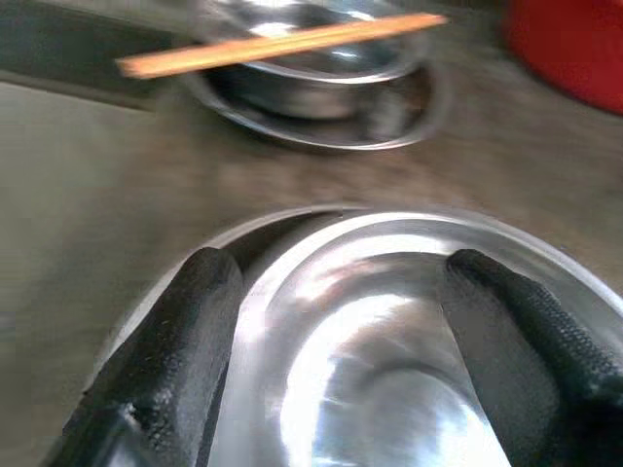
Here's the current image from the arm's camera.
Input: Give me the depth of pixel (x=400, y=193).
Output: 23.9 centimetres, roughly.
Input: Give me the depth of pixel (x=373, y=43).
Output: 27.0 centimetres, roughly.
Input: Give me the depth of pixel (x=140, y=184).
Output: 20.8 centimetres, roughly.
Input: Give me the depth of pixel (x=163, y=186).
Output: 20.9 centimetres, roughly.
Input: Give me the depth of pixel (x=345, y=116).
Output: 23.5 centimetres, roughly.
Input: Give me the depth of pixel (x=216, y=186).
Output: 21.6 centimetres, roughly.
